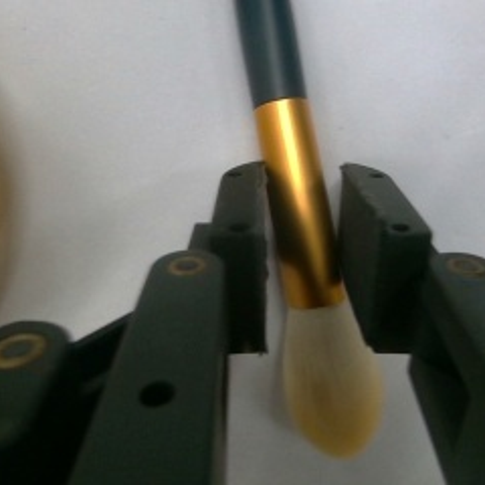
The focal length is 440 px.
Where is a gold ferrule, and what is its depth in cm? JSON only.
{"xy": [314, 289], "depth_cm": 9.7}
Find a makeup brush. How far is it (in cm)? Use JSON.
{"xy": [332, 374], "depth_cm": 9.7}
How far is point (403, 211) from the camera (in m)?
0.080
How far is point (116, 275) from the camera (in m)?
0.108
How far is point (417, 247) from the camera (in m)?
0.075
